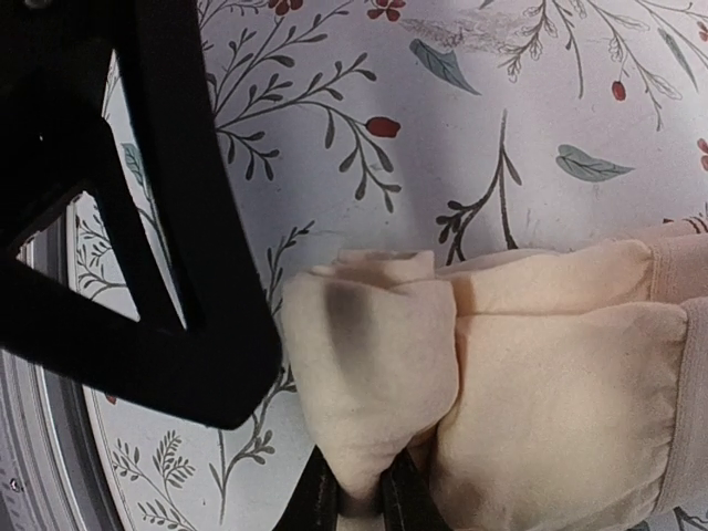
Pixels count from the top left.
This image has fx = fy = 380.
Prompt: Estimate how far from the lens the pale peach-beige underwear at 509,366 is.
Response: 84mm

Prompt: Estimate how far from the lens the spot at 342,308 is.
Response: 72mm

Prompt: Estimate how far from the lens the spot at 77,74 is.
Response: 66mm

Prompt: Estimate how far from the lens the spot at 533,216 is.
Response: 102mm

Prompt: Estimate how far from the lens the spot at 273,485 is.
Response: 112mm

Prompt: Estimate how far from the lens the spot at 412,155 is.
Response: 113mm

